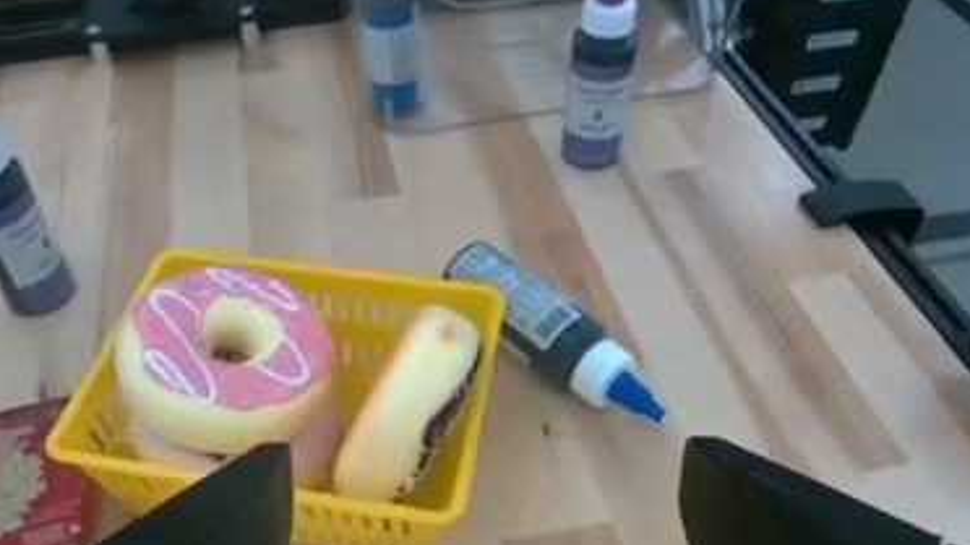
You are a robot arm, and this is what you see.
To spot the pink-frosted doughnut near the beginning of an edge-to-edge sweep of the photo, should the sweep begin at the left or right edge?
left
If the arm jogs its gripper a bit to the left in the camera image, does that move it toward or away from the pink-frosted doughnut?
toward
